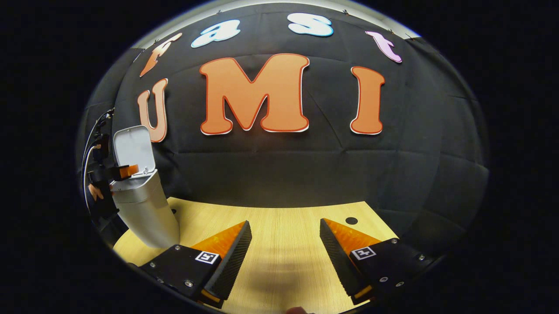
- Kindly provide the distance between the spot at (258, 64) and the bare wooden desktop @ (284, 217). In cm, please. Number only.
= 68.4
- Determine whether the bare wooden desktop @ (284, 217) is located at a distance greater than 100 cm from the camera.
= no
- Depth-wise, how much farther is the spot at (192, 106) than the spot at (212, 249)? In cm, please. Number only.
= 32.0
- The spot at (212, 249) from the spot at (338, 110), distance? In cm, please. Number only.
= 51.7
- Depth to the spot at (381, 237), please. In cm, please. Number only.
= 36.6
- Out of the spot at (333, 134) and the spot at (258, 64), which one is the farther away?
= spot at (333, 134)
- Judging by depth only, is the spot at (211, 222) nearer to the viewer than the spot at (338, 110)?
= no
